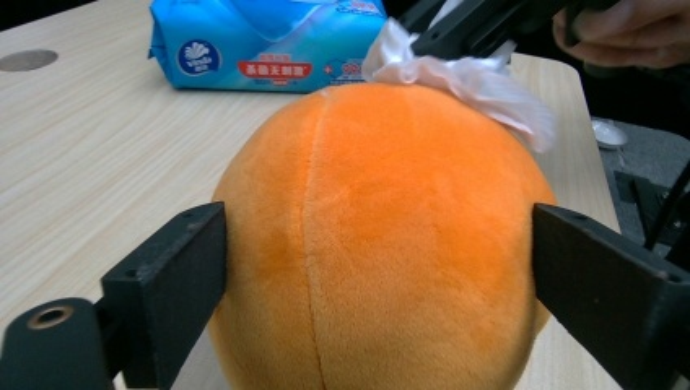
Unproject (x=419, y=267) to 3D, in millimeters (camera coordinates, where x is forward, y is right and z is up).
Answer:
(77, 16, -16)

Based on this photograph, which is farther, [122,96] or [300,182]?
[122,96]

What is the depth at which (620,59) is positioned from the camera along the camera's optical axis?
0.181 meters

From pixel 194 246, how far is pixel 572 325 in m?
0.084

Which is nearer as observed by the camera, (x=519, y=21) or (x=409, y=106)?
(x=409, y=106)

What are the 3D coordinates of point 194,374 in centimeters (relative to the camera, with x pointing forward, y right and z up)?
(14.8, -6.4, -7.6)

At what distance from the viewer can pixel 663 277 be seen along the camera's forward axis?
0.059 metres

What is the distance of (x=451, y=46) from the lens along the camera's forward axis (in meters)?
0.125

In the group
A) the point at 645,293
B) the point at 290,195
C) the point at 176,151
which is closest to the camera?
the point at 645,293

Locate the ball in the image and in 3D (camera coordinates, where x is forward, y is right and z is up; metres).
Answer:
[383,244], at (0.077, 0.008, -0.011)

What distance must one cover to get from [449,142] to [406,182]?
0.059 feet

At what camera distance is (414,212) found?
0.080 metres

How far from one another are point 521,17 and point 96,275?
22.6 cm

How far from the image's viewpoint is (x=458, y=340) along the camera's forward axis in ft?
0.247

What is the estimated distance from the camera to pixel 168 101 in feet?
0.977

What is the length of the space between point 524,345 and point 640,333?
0.026 meters

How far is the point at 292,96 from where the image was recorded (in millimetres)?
311

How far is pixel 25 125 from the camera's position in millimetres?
264
